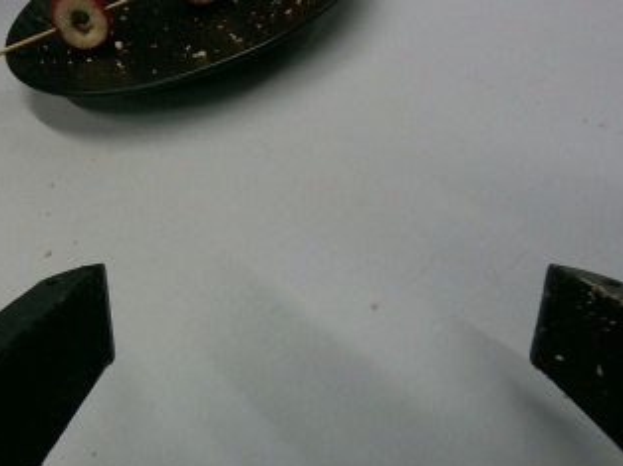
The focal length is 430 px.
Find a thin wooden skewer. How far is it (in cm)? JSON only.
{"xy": [38, 36], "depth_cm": 23.8}
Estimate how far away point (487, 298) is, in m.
0.120
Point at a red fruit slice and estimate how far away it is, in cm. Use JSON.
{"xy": [82, 20], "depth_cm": 22.6}
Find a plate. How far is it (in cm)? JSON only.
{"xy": [177, 40], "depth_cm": 22.5}
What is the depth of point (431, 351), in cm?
11.5
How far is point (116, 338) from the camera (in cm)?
13.7
